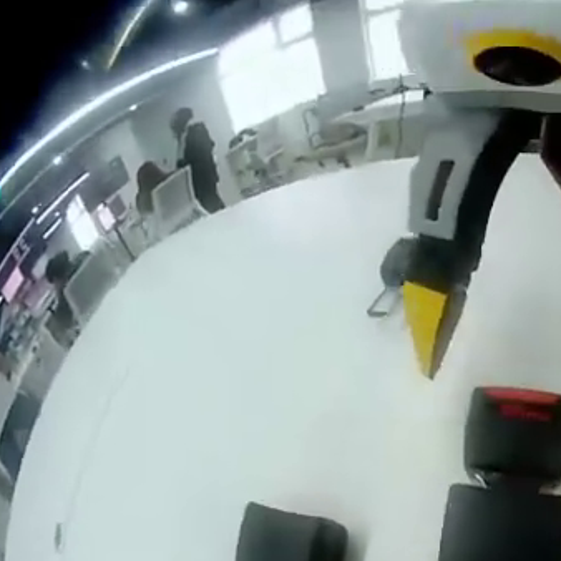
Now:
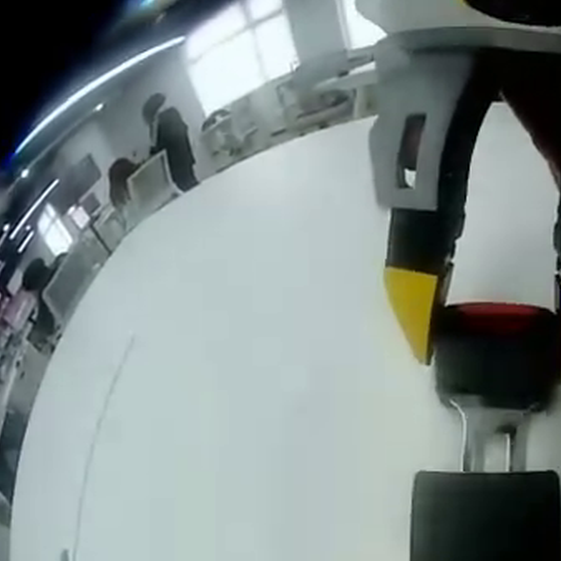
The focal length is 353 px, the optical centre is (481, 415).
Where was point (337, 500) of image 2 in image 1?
[229, 510]
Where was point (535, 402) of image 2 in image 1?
moved
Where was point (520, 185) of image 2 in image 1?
hidden
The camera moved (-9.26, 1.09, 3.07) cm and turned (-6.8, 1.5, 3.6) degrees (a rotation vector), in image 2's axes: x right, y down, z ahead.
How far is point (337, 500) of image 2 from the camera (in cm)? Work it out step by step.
Same point in image 1: (229, 510)
Lens distortion: too large to triangulate
Estimated depth ≈ 14.0 cm
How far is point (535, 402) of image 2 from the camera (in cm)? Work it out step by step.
Same point in image 1: it moved, so can't triangulate
Estimated depth ≈ 14.1 cm
